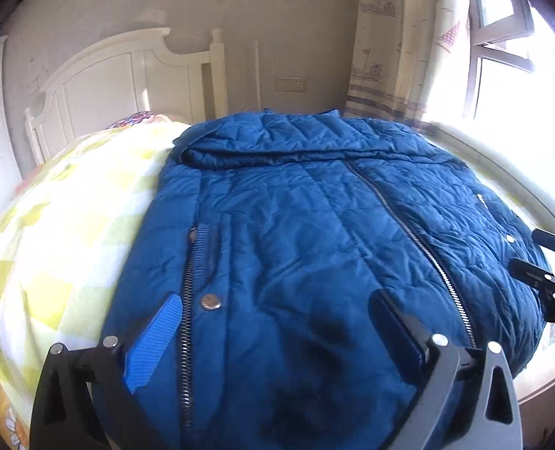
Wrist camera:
Prompt: Let me know the depth of the large blue quilted jacket at [306, 245]. Answer in a sentence.
Response: The distance from the camera to the large blue quilted jacket at [306, 245] comes out to 18.4 cm.

Prompt: distance camera pixel [397, 146]
Tell me briefly.
Response: Pixel [397, 146] sits 35.0 cm from the camera.

Prompt: what is distance between pixel [304, 382] and the white headboard at [129, 84]
Answer in a sentence.
Response: Between pixel [304, 382] and the white headboard at [129, 84], the distance is 144.2 cm.

